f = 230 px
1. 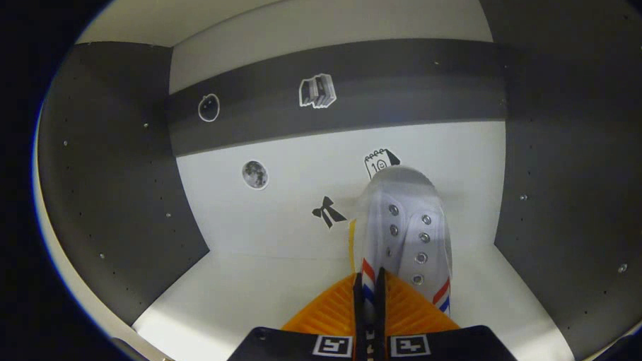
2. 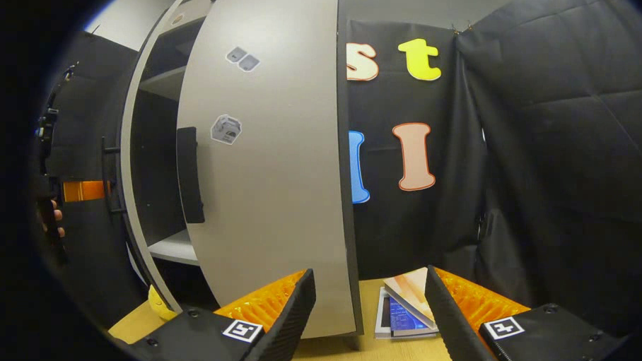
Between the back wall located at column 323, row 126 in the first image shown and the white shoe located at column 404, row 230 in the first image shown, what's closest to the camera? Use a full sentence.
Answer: The back wall located at column 323, row 126 in the first image shown and the white shoe located at column 404, row 230 in the first image shown differ in depth, and the closer of them is the white shoe.
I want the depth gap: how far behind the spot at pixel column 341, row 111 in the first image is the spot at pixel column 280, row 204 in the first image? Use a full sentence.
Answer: Along the optical axis, the spot at pixel column 280, row 204 in the first image lies beyond the spot at pixel column 341, row 111 in the first image by 0.057 meters.
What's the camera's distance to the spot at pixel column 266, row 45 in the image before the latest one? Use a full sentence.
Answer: From the look of it, the spot at pixel column 266, row 45 in the image before the latest one is 0.235 meters from the camera.
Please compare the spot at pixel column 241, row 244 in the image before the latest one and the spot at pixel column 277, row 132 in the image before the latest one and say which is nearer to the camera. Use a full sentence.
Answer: Depth-wise, of the spot at pixel column 241, row 244 in the image before the latest one and the spot at pixel column 277, row 132 in the image before the latest one, the nearer is the spot at pixel column 277, row 132 in the image before the latest one.
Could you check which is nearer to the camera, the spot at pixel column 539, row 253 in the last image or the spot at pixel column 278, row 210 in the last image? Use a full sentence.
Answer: Of the spot at pixel column 539, row 253 in the last image and the spot at pixel column 278, row 210 in the last image, the shallower in depth is the spot at pixel column 278, row 210 in the last image.
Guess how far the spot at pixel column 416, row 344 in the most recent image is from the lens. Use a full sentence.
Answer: The estimated depth of the spot at pixel column 416, row 344 in the most recent image from the camera is 0.380 meters.
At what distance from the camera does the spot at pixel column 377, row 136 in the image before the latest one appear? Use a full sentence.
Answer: From the lens, the spot at pixel column 377, row 136 in the image before the latest one is about 0.241 meters away.
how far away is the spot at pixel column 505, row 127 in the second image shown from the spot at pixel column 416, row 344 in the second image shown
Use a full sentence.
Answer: Going straight from the spot at pixel column 416, row 344 in the second image shown to the spot at pixel column 505, row 127 in the second image shown covers 0.889 meters.
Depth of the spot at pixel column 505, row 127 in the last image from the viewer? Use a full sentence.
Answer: The spot at pixel column 505, row 127 in the last image has a depth from the camera of 0.622 meters.
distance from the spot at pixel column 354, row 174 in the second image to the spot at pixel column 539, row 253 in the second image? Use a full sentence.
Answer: The spot at pixel column 539, row 253 in the second image lies at a distance from the spot at pixel column 354, row 174 in the second image of about 0.777 meters.
